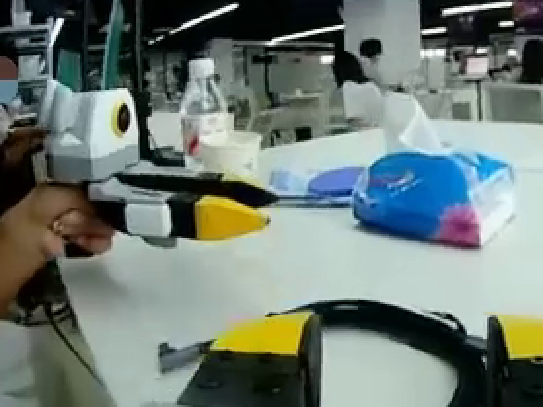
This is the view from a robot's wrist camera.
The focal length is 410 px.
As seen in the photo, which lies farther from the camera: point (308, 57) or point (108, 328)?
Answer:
point (308, 57)
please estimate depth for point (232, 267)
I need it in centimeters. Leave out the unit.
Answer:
35.0
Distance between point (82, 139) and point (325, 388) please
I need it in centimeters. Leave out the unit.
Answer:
22.0
